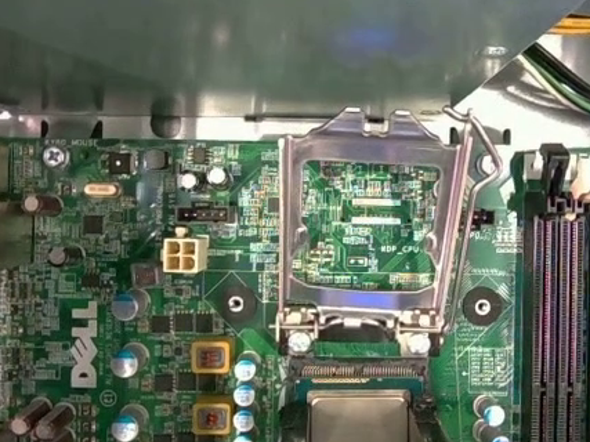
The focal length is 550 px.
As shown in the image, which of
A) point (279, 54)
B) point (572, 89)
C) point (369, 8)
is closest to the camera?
point (369, 8)

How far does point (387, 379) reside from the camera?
161mm

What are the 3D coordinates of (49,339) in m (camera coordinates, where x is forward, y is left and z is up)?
(0.172, 0.075, -0.036)

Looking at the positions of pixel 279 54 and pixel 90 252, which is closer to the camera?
pixel 279 54

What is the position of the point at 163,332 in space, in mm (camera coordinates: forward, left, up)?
(169, 40, -34)

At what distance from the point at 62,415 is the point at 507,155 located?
15.6 centimetres

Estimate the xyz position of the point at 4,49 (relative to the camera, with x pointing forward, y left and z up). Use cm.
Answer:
(10.9, 5.7, 3.4)

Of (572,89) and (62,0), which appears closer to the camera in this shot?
(62,0)

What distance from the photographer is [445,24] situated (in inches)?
3.41

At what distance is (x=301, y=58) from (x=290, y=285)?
75 millimetres

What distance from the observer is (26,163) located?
17.2 centimetres

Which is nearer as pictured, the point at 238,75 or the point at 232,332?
the point at 238,75

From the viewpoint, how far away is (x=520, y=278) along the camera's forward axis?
16.5cm

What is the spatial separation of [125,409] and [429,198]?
0.113 m

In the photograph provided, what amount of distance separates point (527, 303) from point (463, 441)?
0.154 feet

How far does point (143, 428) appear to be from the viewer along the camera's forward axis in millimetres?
170

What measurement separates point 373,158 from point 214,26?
59 mm

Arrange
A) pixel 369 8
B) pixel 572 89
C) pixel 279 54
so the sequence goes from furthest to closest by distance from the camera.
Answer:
pixel 572 89 > pixel 279 54 > pixel 369 8

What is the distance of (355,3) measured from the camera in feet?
0.261

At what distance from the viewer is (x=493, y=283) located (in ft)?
0.543

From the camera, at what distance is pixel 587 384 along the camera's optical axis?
16.1 centimetres

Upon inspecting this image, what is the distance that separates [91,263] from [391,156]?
97 millimetres

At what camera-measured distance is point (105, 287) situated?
0.560ft
